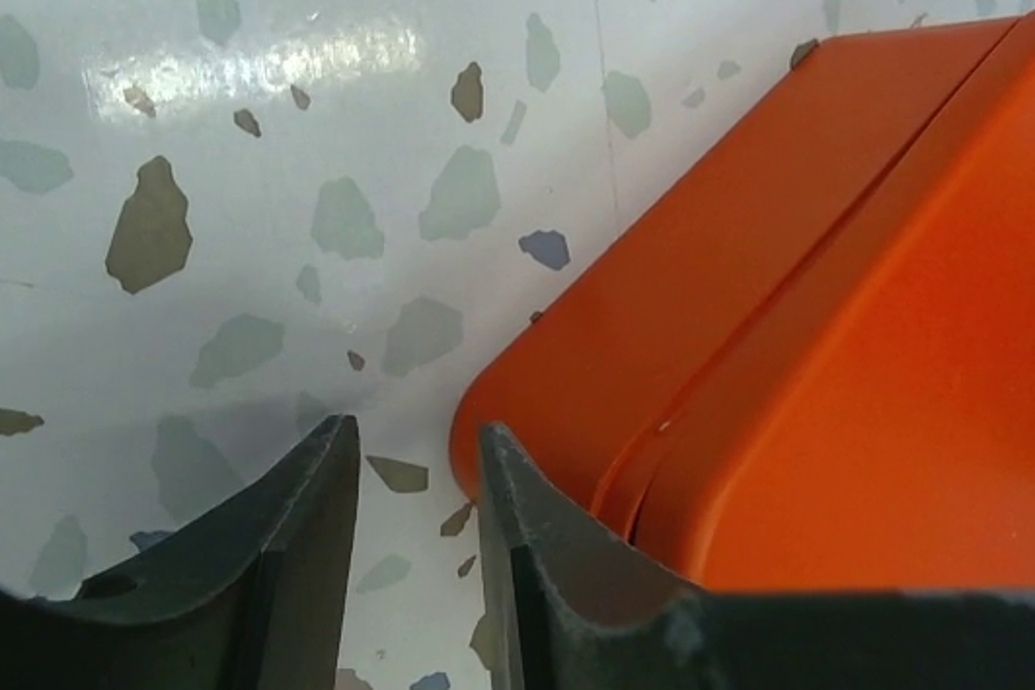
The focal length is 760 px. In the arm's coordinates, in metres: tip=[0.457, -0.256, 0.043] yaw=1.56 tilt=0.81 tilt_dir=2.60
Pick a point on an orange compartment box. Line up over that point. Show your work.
Orange compartment box: at (800, 388)
Where the gripper would land: (365, 399)
Error right in the image: about 0.055 m
Error up in the image: about 0.013 m
Image right, in the arm's axes = (cos(yaw), sin(yaw)) = (cos(1.56), sin(1.56)) = (0.011, 1.000)
Image up, in the arm's axes = (-sin(yaw), cos(yaw)) = (-1.000, 0.011)
Move = error right * image right + error up * image up = 0.055 * (0.011, 1.000) + 0.013 * (-1.000, 0.011) = (-0.012, 0.055) m
Goal = tip + move = (0.457, -0.256) + (-0.012, 0.055) = (0.445, -0.201) m
Distance to move = sqrt((-0.012)^2 + 0.055^2) = 0.056 m
Lined up to begin with (within 0.02 m)? 0.056 >= 0.02, so no
